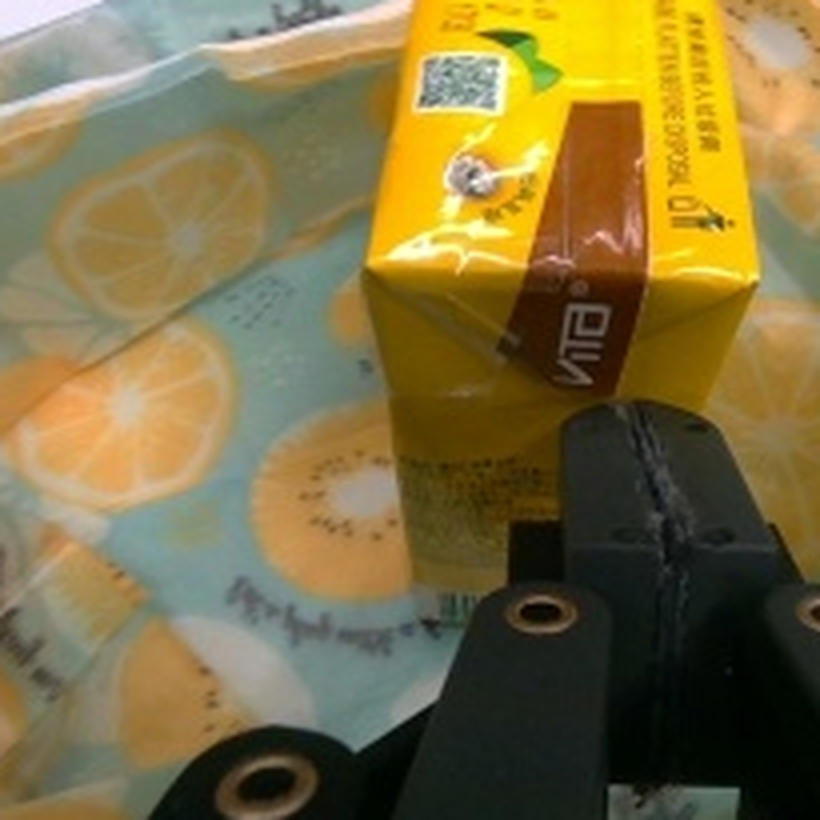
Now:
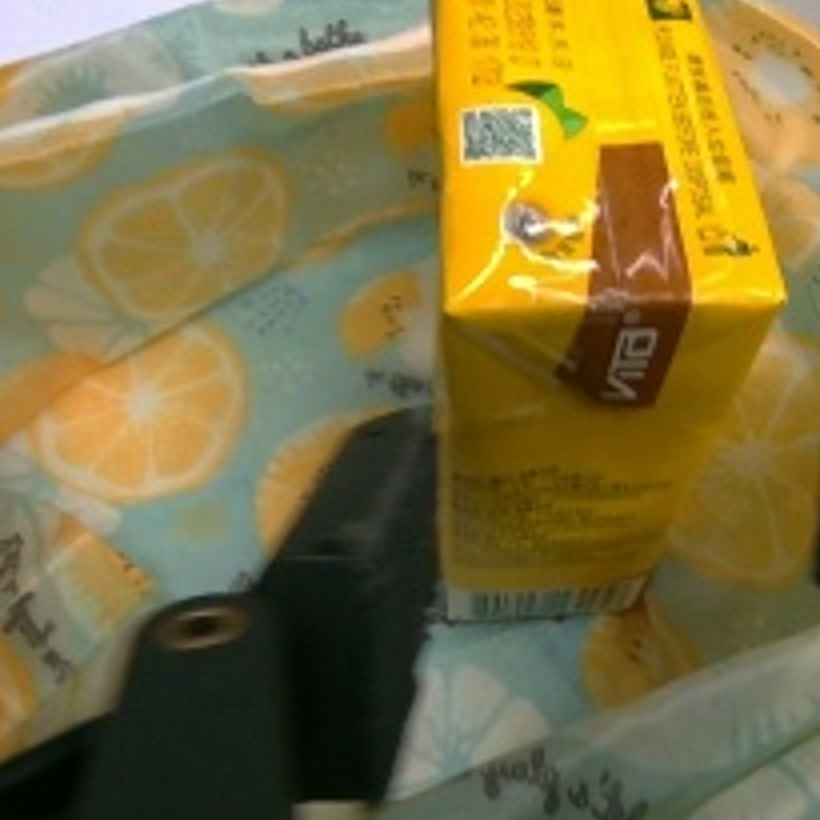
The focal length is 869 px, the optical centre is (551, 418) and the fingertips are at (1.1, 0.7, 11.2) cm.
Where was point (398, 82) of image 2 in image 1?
[380, 52]
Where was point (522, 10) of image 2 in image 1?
out of view
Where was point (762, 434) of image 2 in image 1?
[786, 408]
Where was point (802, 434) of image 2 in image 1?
out of view
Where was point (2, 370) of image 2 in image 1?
out of view
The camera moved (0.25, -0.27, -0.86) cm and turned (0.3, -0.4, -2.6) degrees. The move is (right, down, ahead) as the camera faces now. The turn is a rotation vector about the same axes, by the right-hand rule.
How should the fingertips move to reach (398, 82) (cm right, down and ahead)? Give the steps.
Match in image 1: (380, 52)
Lens distortion: small
Without the rotation = (380, 52) rotated by (-0.3, 0.4, 2.6) degrees = (403, 51)
Parallax in y = 51 − 82 = -31 px
Pixels from centre = 51 − 418 = -367 px
Depth = (focal length × move down − pixels from centre × move ahead) ÷ parallax = (869 × (-0.27) − (-367) × (-0.86)) ÷ (-31) = (-234.63 − 315.62) ÷ (-31) = -550.25 ÷ (-31) = 17.8 cm
Right of the camera = (x − centre x) × depth ÷ focal length = (398 − 551) × 17.8 ÷ 869 = -3.1 cm
Down from the camera = (y − centre y) × depth ÷ focal length = (82 − 418) × 17.8 ÷ 869 = -6.9 cm
Offset = (right, down, depth) − fingertips = (-3.1, -6.9, 17.8) − (1.1, 0.7, 11.2) = (-4.2, -7.6, 6.6) cm
If I closed now, would that point be between the fingertips? no
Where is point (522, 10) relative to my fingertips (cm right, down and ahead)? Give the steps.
Match in image 1: out of view, so can't triangulate
Estimated depth ≈ 12.0 cm
Right of the camera = (x − centre x) × depth ÷ focal length = (522 − 551) × 12.0 ÷ 869 = -0.4 cm
Down from the camera = (y − centre y) × depth ÷ focal length = (10 − 418) × 12.0 ÷ 869 = -5.6 cm
Offset = (right, down, depth) − fingertips = (-0.4, -5.6, 12.0) − (1.1, 0.7, 11.2) = (-1.5, -6.3, 0.8) cm
If I closed now, would that point be between the fingertips? no
